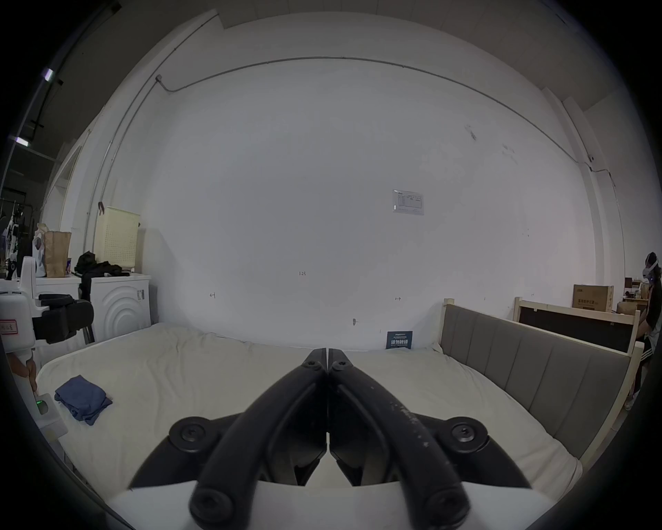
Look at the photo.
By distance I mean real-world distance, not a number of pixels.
distance point x=347, y=244 to point x=206, y=196 = 1.12 m
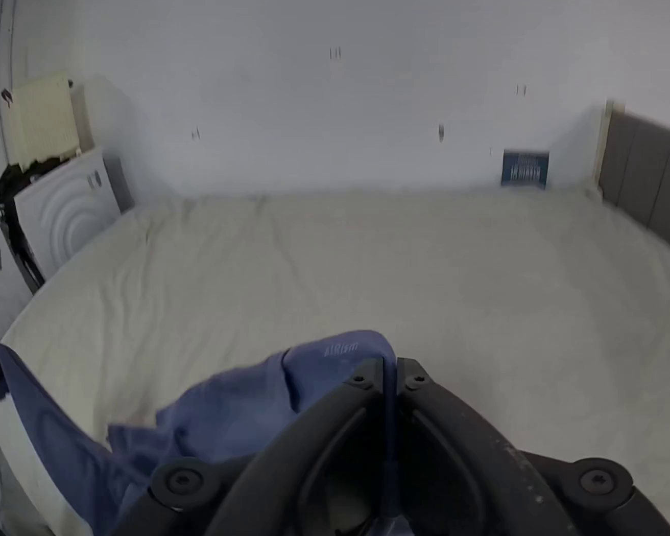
distance point x=298, y=130 to point x=560, y=280 = 0.93 m
